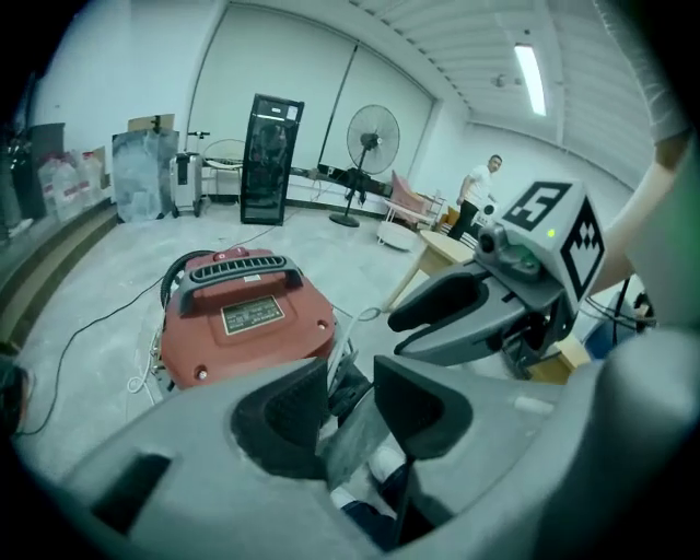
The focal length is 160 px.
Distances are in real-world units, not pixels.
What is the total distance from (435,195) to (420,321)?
3.83 m

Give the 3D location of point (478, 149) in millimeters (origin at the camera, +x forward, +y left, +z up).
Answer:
(2400, -2660, 2632)

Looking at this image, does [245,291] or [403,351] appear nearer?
[403,351]

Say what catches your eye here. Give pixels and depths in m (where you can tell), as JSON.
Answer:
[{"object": "black cabinet", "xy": [271, 160], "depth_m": 1.088}, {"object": "wooden table", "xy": [438, 253], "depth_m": 0.594}, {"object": "red vacuum cleaner", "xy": [246, 323], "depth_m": 0.140}, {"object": "fan", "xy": [372, 141], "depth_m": 1.584}, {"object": "thin grey dust bag", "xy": [353, 432]}]

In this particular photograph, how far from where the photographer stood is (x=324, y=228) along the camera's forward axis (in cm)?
172.6

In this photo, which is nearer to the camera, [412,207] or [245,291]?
[245,291]

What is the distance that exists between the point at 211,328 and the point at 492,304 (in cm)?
23.1

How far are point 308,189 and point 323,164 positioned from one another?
1.660 ft

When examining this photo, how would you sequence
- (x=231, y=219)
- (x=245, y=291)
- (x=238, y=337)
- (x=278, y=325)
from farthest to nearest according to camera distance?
(x=231, y=219)
(x=245, y=291)
(x=278, y=325)
(x=238, y=337)

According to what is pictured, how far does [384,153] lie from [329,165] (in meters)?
0.90

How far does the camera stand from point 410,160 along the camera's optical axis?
2.72 m

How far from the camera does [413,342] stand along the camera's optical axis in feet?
0.39

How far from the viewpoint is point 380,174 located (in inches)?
104.33

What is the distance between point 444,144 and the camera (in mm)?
2519

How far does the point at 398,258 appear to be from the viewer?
5.270 ft

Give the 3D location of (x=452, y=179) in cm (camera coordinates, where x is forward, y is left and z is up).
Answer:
(298.8, -223.1, 210.3)

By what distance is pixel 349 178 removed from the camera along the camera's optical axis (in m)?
2.35

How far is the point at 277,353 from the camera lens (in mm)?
126
